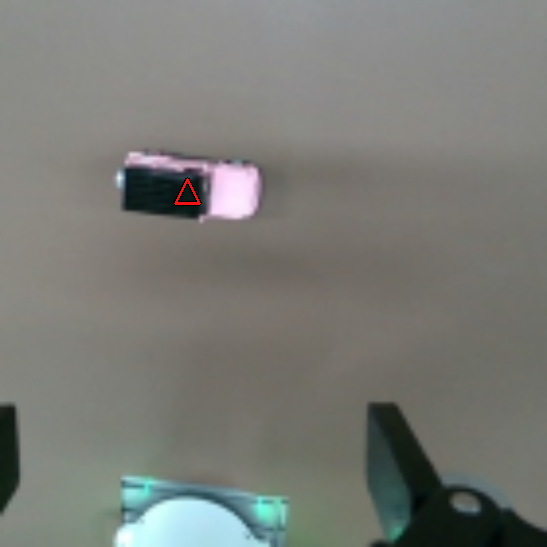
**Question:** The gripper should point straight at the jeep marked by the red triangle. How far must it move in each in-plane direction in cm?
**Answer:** left: 2.9, up: 3.0

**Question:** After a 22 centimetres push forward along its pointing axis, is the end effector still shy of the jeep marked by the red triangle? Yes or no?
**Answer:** Yes

